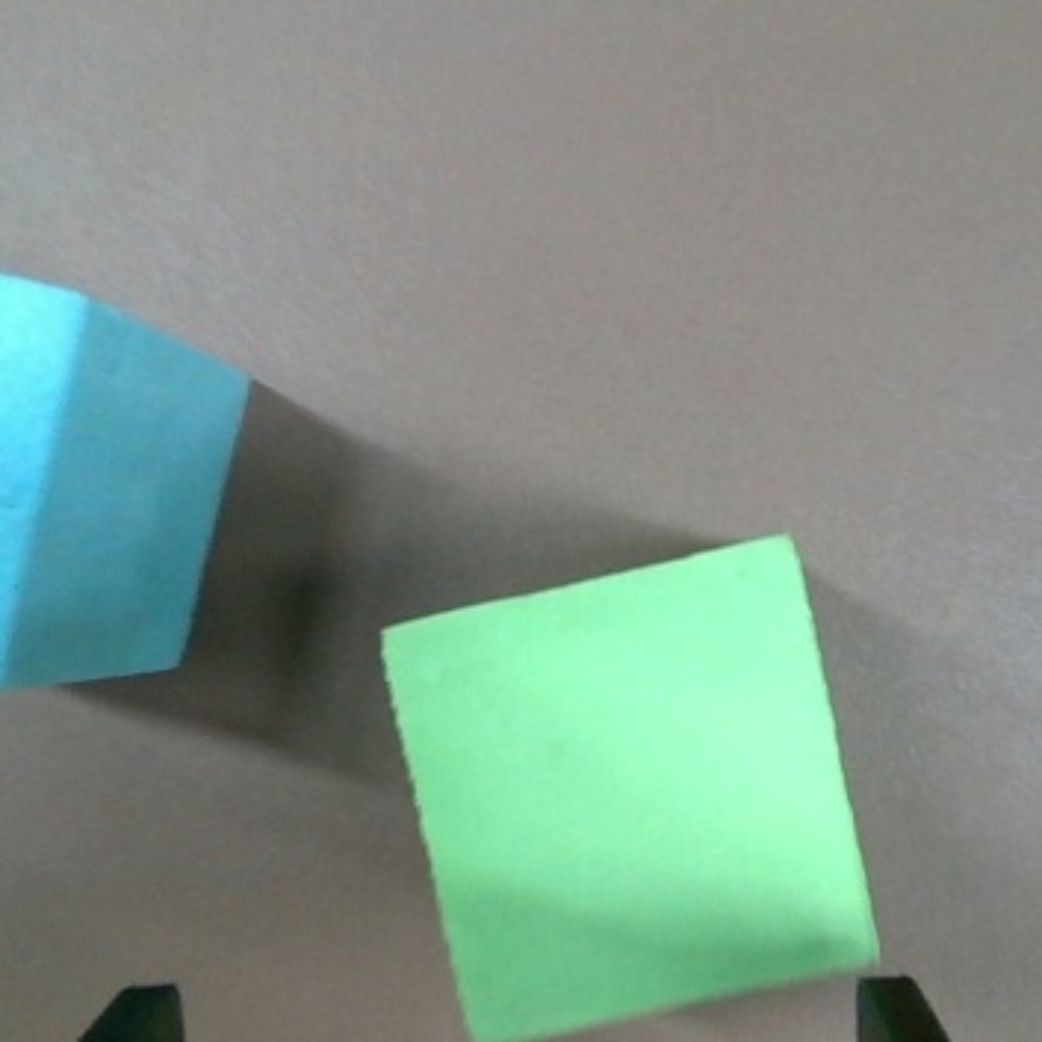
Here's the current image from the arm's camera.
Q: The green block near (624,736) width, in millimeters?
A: Close to 57 millimeters.
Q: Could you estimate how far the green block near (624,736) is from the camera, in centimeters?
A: Maybe 15.5 centimeters.
